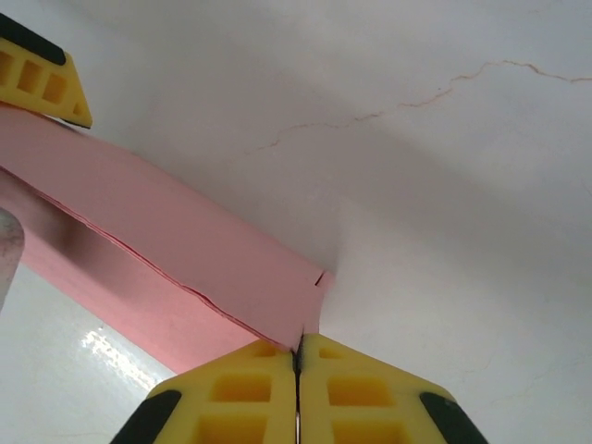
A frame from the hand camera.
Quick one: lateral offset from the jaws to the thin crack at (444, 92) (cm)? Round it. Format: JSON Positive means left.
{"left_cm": -9}
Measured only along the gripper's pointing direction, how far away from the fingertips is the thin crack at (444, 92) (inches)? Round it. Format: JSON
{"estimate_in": 6}
